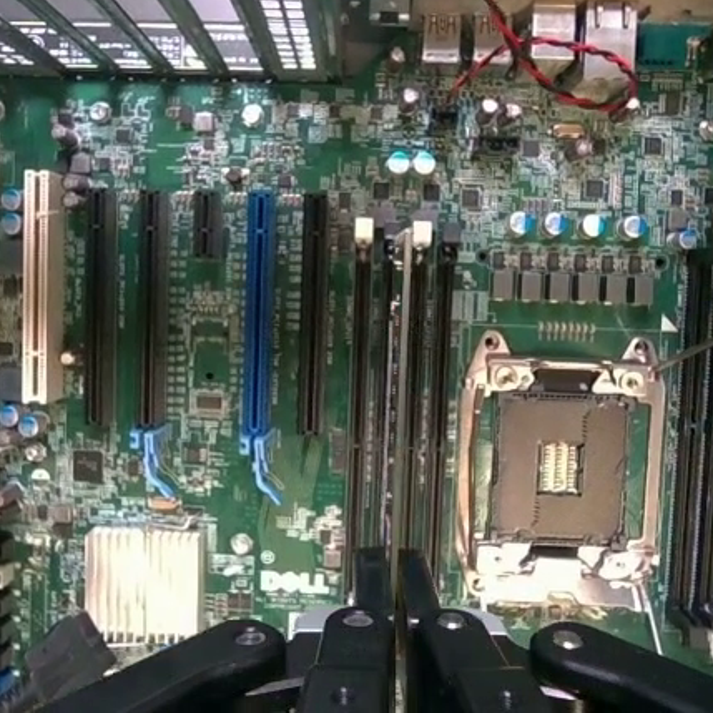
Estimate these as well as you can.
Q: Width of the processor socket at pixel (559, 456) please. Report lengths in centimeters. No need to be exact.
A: ~8 centimeters.
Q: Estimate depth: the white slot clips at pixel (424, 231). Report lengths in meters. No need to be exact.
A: ~0.23 meters.
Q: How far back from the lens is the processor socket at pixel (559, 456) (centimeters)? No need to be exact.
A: ~25 centimeters.
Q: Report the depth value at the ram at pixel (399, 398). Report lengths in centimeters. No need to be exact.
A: ~25 centimeters.
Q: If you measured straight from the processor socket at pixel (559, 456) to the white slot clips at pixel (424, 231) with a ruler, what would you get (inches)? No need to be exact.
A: ~4 inches.
